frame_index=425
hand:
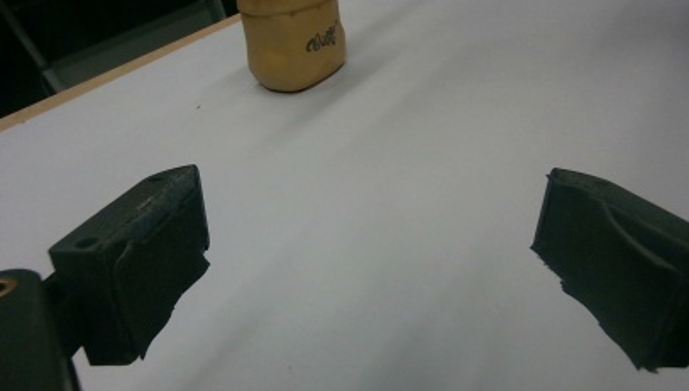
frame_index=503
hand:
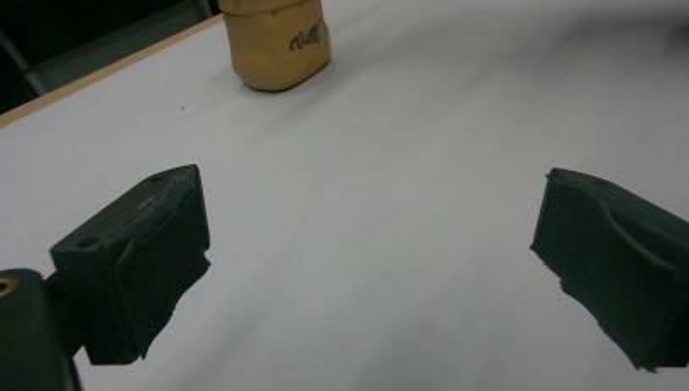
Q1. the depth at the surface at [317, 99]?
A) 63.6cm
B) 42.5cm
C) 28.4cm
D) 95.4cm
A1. C

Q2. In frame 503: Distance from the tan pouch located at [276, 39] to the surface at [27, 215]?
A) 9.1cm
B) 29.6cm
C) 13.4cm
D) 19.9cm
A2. D

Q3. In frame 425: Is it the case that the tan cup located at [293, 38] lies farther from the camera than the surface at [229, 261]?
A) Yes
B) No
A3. A

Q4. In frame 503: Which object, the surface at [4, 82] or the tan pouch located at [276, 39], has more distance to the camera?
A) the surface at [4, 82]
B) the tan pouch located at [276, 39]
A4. A

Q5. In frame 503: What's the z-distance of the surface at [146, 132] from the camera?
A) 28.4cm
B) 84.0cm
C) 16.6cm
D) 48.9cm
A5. A

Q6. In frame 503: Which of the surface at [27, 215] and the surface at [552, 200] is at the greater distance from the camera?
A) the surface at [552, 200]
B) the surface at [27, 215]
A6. B

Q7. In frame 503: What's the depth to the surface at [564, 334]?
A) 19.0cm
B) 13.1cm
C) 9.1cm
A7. B

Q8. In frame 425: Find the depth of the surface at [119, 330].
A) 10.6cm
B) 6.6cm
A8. B

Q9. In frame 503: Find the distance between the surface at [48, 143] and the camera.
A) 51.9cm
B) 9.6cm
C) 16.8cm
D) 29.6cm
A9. D

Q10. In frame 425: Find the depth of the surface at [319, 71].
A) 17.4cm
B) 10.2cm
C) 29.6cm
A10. C

